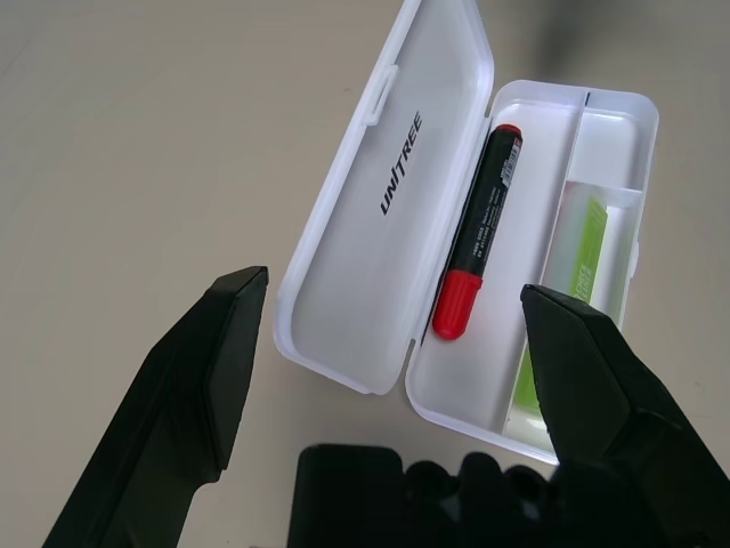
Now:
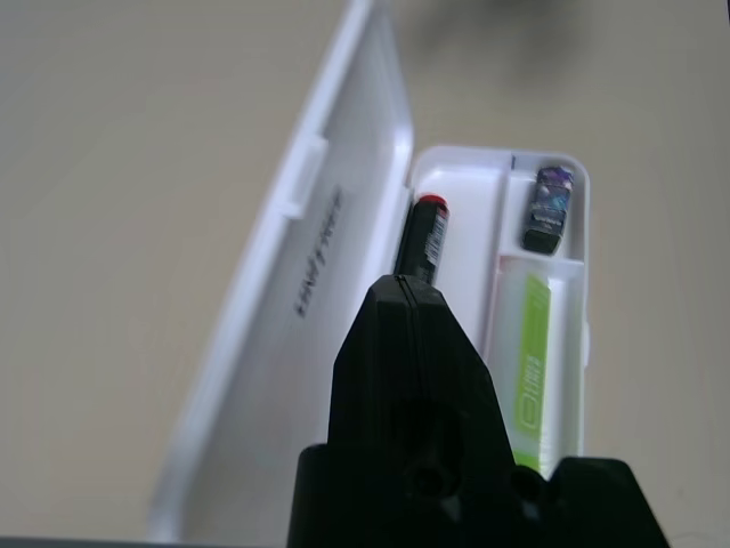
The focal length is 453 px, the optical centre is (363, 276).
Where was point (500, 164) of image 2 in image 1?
[574, 100]
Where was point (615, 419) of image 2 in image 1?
[651, 322]
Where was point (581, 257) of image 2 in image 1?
[640, 187]
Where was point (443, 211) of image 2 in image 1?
[518, 140]
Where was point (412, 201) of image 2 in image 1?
[489, 129]
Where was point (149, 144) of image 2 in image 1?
[251, 67]
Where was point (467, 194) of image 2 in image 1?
[541, 126]
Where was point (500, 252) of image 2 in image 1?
[566, 179]
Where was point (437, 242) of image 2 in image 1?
[510, 167]
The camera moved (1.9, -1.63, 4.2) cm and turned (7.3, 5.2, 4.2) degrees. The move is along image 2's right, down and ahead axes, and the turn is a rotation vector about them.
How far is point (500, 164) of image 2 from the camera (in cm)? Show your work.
Same point in image 1: (574, 100)
Lens distortion: small
Corrected for the turn = (574, 100) rotated by (-7.3, -5.2, -4.2) degrees = (508, 156)
Shift in x = 508 - 500 = 8 px, too small to triangulate
Depth: about 23.5 cm
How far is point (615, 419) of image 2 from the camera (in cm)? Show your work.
Same point in image 1: (651, 322)
Lens distortion: small
Corrected for the turn = (651, 322) rotated by (-7.3, -5.2, -4.2) degrees = (605, 358)
Shift in y = 358 - 419 = -61 px
Pixels from centre = 358 - 276 = 82 px
Depth = (focal length * move down - pixels from centre * move ahead) / shift = (453 * (-1.63) - 82 * 4.2) / (-61) = (-738.39 - 344.4) / (-61) = -1082.79 / (-61) = 17.8 cm
